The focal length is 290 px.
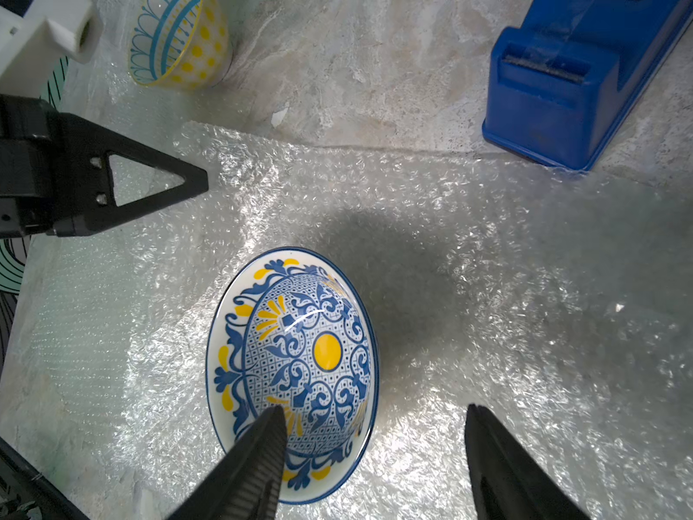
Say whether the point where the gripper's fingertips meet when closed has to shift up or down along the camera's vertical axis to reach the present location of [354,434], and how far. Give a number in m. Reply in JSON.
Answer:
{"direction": "down", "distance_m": 0.033}

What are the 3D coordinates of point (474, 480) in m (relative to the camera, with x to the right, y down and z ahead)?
(0.040, 0.064, 0.089)

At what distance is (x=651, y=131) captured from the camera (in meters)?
0.138

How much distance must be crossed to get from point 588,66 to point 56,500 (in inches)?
23.92

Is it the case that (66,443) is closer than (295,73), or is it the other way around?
(295,73)

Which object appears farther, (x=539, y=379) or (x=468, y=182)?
(x=468, y=182)

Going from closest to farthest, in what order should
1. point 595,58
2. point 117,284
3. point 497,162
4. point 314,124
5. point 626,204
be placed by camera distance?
1. point 595,58
2. point 626,204
3. point 497,162
4. point 314,124
5. point 117,284

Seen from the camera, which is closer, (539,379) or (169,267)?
(539,379)

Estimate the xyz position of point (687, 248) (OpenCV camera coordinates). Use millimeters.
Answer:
(164, -5, 128)

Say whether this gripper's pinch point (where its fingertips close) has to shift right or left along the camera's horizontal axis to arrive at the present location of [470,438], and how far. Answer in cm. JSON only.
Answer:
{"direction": "right", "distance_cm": 3.3}

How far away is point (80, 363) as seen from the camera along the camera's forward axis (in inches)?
15.33

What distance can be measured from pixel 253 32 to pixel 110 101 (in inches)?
11.46

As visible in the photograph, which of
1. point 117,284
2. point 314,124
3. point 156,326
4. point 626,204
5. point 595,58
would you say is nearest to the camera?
point 595,58

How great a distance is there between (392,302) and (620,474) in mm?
137

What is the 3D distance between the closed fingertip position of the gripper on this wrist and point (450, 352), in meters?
0.096

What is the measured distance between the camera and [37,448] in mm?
423

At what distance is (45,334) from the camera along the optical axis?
0.454 metres

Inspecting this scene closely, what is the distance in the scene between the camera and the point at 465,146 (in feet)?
0.608

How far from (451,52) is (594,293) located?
172 millimetres

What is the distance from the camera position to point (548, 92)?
0.382 feet

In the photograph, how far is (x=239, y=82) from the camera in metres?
0.306

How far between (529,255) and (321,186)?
0.155m

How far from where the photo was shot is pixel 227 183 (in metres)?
0.291

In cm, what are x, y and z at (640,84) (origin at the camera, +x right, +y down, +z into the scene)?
(13.6, -7.6, 12.4)

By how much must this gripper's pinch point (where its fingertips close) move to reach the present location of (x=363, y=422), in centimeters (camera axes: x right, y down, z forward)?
(0.1, 2.5, 5.0)

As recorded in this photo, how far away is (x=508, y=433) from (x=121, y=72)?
0.612 metres

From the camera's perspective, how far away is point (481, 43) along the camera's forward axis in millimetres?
190
